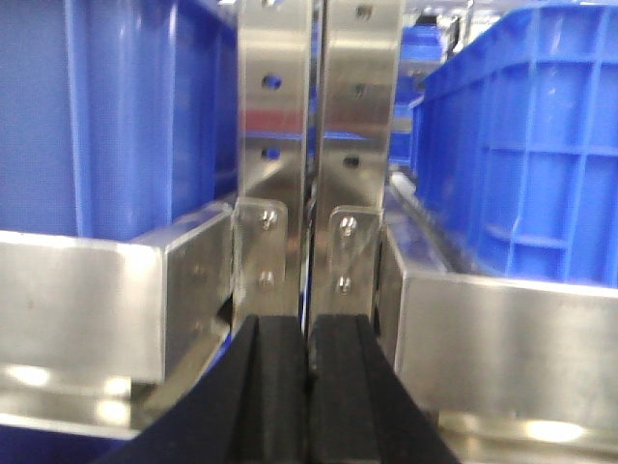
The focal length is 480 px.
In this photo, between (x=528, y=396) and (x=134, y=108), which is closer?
(x=528, y=396)

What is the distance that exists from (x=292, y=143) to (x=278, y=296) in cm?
12.2

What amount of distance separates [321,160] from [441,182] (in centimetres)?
21.4

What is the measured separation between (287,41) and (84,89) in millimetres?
120

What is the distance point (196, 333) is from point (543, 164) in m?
0.240

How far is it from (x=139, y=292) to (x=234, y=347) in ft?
0.548

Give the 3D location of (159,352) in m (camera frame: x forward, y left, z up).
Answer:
(0.253, 0.072, -0.074)

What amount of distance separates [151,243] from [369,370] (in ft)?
0.632

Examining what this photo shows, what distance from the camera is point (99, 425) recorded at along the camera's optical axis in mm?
259

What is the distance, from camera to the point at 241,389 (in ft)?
0.273

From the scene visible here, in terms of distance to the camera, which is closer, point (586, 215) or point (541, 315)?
point (541, 315)

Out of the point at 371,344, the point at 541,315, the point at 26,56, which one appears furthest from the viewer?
the point at 26,56

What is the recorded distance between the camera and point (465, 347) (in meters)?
0.243

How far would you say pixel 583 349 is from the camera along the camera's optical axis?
0.780ft

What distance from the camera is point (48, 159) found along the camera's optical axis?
28.2 cm

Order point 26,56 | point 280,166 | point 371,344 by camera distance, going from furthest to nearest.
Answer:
1. point 280,166
2. point 26,56
3. point 371,344

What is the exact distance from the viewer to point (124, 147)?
28.1 centimetres

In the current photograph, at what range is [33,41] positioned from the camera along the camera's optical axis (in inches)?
10.58

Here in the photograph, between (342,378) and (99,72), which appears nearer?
(342,378)

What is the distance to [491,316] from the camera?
0.240 m

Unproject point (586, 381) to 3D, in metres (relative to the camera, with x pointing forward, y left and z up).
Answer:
(0.240, -0.144, -0.085)

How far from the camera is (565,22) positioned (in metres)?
0.278

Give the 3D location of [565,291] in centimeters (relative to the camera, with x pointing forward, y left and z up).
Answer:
(23.6, -13.1, -3.9)
